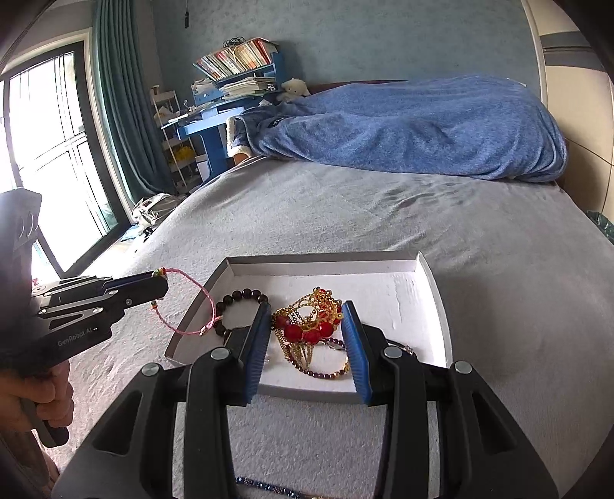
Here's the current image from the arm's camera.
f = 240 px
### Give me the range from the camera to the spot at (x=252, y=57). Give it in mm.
The camera is 1153 millimeters from the spot at (x=252, y=57).

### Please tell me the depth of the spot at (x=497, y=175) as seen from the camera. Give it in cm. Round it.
53 centimeters, roughly.

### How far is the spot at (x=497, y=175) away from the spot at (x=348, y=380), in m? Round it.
I'd say 0.75 meters.

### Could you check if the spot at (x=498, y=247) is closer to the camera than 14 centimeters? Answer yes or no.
no

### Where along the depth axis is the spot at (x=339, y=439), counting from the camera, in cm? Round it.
Maybe 16 centimeters.

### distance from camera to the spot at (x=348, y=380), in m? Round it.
Approximately 0.20 meters.

